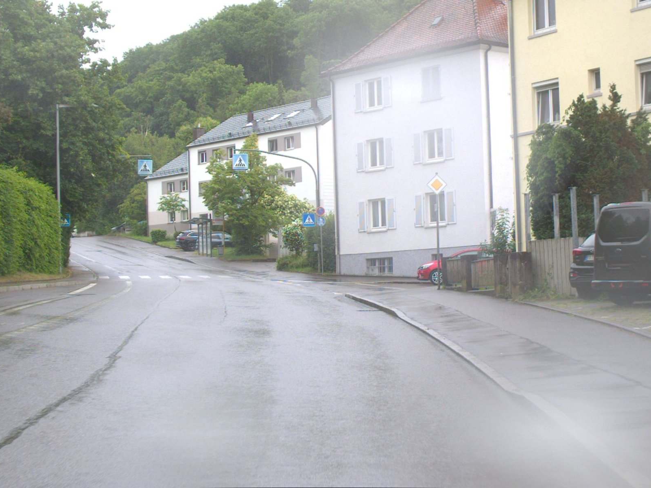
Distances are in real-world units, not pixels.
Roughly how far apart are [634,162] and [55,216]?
3166 centimetres

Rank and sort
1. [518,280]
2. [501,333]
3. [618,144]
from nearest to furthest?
[501,333], [518,280], [618,144]

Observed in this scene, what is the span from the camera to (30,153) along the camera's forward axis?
65.9m

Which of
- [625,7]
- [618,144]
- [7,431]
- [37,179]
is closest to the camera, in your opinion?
[7,431]

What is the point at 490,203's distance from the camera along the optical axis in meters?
58.7

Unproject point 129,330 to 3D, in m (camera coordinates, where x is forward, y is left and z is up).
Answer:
(22.89, 3.22, -1.41)

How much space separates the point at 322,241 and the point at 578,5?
3083 cm

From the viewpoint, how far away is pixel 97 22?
72133mm

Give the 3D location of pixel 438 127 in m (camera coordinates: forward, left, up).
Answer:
(61.16, -4.94, 5.08)

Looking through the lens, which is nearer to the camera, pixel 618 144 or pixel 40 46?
pixel 618 144

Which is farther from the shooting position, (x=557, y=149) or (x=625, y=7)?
(x=625, y=7)

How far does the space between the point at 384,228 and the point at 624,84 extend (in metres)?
29.8

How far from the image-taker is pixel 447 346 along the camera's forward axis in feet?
63.7

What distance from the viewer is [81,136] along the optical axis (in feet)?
216

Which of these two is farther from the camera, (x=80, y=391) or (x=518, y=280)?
(x=518, y=280)

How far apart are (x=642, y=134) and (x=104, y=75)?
38.9m

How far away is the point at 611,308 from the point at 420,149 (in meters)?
38.2

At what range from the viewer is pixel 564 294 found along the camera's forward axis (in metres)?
28.6

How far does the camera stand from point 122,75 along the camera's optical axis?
68255mm

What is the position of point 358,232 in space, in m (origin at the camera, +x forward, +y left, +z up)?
(64.99, -1.54, 0.52)

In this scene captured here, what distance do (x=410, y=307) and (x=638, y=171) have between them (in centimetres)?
760

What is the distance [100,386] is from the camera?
14205 mm

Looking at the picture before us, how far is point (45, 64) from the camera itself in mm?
65114
